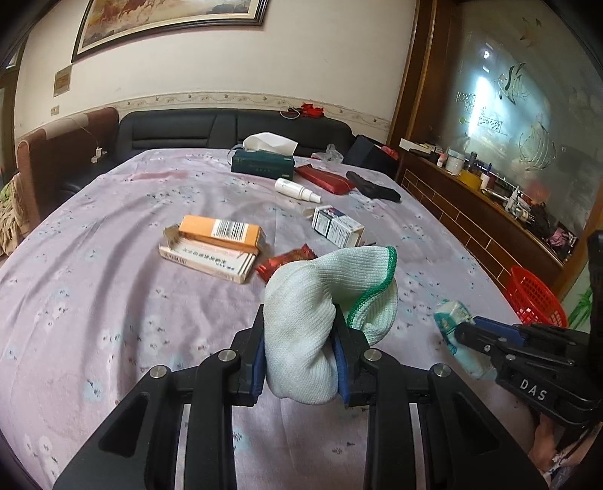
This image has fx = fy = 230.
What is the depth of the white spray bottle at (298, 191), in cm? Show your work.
Physical size ≈ 9.9 cm
Opposite edges: (274, 184), (321, 199)
Size in pixels = √((321 - 274)² + (199 - 184)²) = 49 px
Depth = focal length × physical size / size in pixels = 230 × 9.9 / 49 = 46.5 cm
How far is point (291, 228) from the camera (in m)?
0.356
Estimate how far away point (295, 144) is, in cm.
49.5
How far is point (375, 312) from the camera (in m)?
0.120
